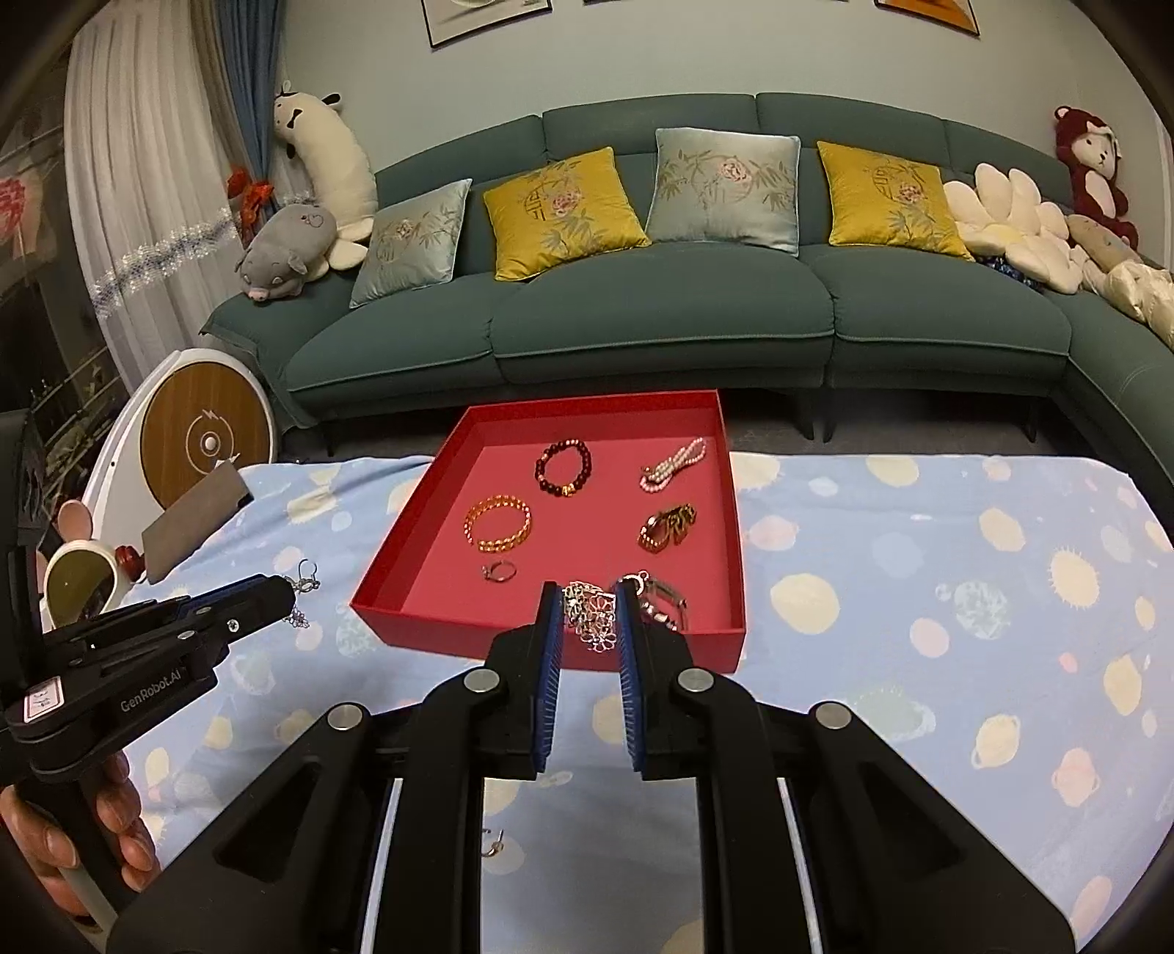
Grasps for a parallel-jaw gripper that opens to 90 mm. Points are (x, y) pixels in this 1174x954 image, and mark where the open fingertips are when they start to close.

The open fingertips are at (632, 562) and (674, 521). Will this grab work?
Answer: No

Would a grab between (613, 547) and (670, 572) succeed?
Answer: No

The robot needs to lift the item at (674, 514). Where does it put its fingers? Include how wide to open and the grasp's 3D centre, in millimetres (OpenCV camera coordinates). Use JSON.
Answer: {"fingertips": [[624, 553], [711, 509]], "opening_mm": 75, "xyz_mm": [60, 39, 323]}

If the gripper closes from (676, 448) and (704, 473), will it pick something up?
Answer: Yes

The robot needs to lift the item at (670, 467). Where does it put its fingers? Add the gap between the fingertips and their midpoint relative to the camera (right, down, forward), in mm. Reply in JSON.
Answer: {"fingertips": [[649, 454], [701, 481]], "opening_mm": 60, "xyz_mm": [73, -7, 377]}

